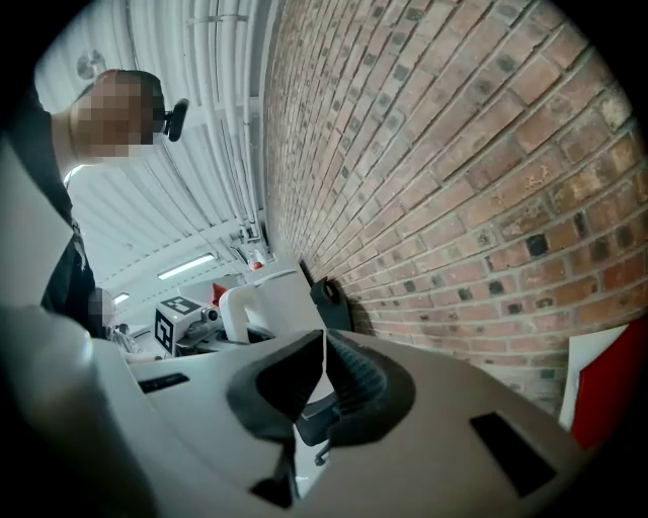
What's the camera depth reading for the point at x=315, y=201?
32.2 inches
i need the depth for the point at x=406, y=251
17.2 inches
Am I right that the point at x=317, y=149 is closer to the camera than the point at x=257, y=229, or not? Yes or no?
Yes
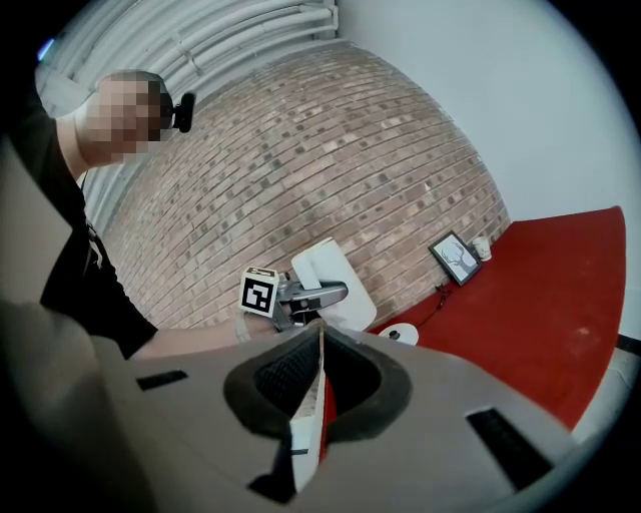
What's the camera depth reading for the point at x=199, y=192?
24.6 inches
i need the depth for the point at x=421, y=242
22.1 inches
